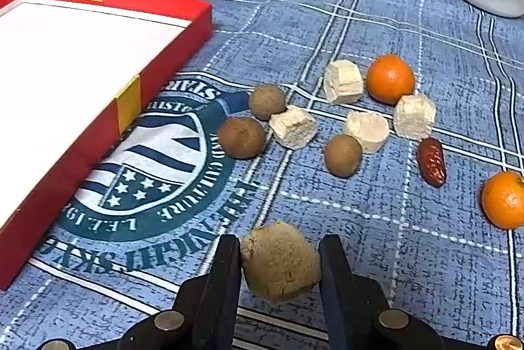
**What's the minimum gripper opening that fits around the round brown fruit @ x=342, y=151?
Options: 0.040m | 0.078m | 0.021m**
0.021m

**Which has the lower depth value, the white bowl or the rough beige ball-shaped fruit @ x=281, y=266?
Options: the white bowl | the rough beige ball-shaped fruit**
the rough beige ball-shaped fruit

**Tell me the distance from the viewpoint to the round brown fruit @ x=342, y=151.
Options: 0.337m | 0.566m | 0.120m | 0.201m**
0.201m

